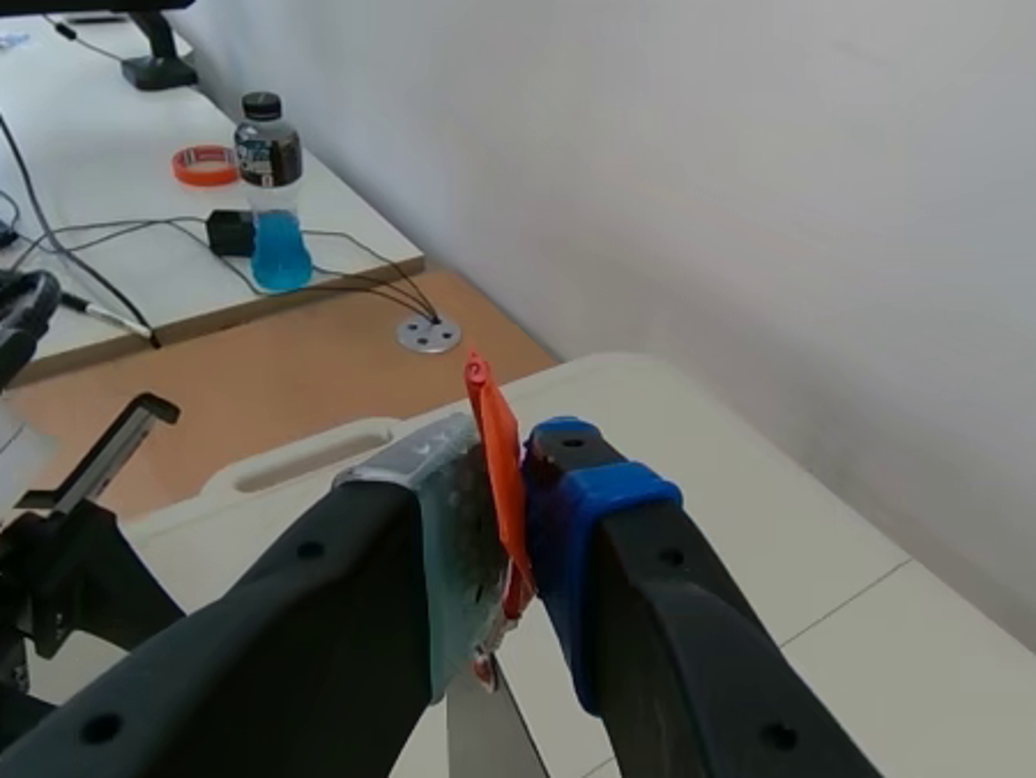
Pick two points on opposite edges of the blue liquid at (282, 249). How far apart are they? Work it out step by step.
True size ≈ 9.1 cm
Opposite edges: (282, 212), (282, 291)
Size in the image = 291 - 212 = 79 px
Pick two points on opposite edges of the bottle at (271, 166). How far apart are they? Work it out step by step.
True size ≈ 22.8 cm
Opposite edges: (261, 94), (288, 290)
Size in the image = sqrt((288 - 261)^2 + (290 - 94)^2) = 198 px
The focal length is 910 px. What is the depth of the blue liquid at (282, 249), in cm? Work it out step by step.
Depth = focal length * true size / size in the image = 910 * 9.1 / 79 = 104.8 cm
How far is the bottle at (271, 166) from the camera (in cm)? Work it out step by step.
Depth = focal length * true size / size in the image = 910 * 22.8 / 198 = 104.8 cm
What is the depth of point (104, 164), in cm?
125.1
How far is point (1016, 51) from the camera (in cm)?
53.9
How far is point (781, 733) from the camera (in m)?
0.067
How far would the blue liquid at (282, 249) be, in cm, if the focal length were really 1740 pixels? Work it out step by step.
Depth = focal length * true size / size in the image = 1740 * 9.1 / 79 = 200.4 cm
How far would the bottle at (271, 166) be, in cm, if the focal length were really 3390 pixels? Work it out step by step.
Depth = focal length * true size / size in the image = 3390 * 22.8 / 198 = 390.4 cm
